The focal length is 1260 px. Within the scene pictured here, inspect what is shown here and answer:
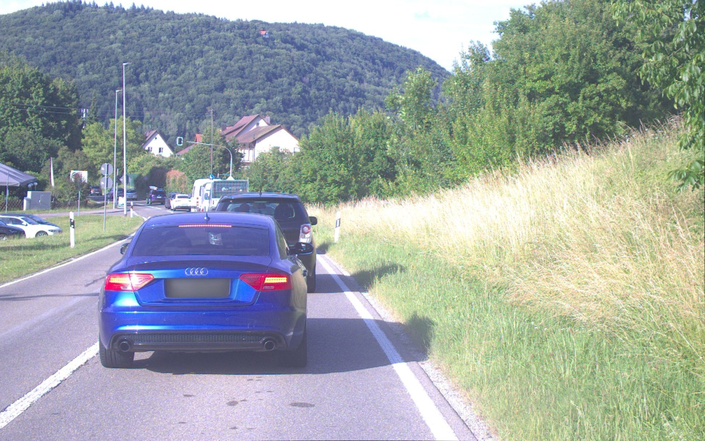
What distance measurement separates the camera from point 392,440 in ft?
26.6

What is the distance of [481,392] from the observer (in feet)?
31.9

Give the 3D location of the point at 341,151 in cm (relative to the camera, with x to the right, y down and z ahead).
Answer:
(-53, -397, 7793)

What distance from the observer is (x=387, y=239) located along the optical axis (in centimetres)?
3430

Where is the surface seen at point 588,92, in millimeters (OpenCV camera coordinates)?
(8735, -4514, 46169)

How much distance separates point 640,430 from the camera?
736 cm

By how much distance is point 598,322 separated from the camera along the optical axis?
469 inches

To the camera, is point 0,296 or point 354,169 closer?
point 0,296

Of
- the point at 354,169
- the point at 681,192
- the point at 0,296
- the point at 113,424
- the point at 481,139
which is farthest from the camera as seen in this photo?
the point at 354,169

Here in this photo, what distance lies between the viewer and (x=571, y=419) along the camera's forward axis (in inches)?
309

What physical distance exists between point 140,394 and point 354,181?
227ft

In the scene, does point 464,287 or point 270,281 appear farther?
point 464,287

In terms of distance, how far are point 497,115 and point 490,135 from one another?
3.98ft

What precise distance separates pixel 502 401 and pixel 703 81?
28.8ft

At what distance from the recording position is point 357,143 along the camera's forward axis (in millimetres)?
78659

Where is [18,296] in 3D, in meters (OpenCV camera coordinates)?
(-5.04, 1.20, 19.10)

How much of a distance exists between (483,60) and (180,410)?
1473 inches

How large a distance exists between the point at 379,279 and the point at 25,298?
6.22 meters

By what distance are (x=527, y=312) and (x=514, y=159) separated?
2482 centimetres

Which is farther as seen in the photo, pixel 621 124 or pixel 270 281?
pixel 621 124

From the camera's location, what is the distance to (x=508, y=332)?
11.9m

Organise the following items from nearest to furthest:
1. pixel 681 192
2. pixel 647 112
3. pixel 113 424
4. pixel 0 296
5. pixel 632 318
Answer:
1. pixel 113 424
2. pixel 632 318
3. pixel 0 296
4. pixel 681 192
5. pixel 647 112

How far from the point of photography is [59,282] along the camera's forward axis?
2244 cm
